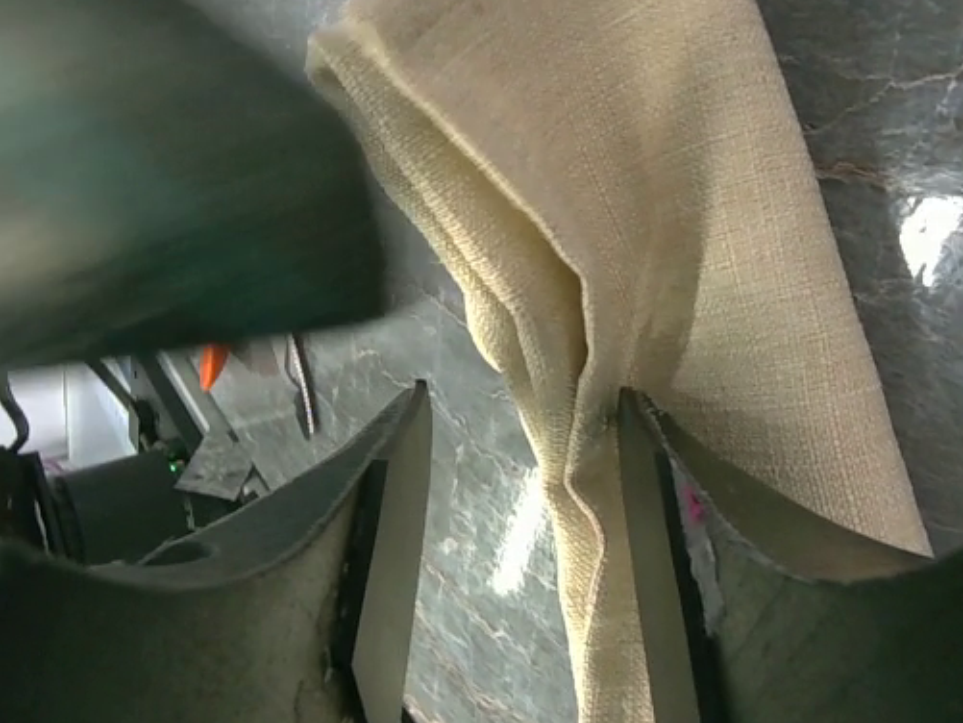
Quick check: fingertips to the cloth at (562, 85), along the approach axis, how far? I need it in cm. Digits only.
2.8

